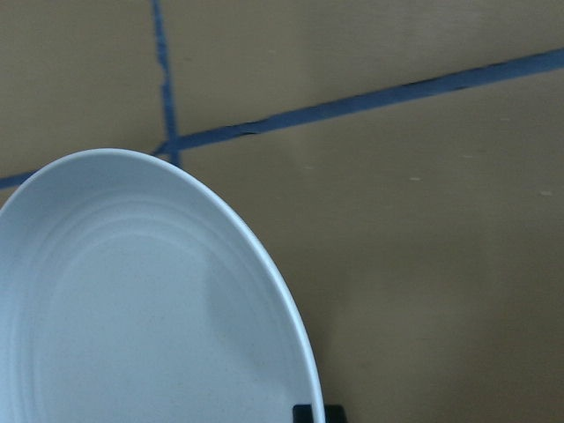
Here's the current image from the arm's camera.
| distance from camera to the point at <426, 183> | 23.2 centimetres |
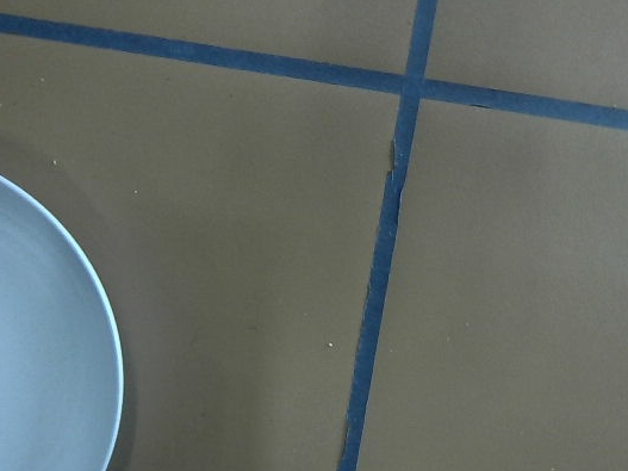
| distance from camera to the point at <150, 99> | 29.1 centimetres |
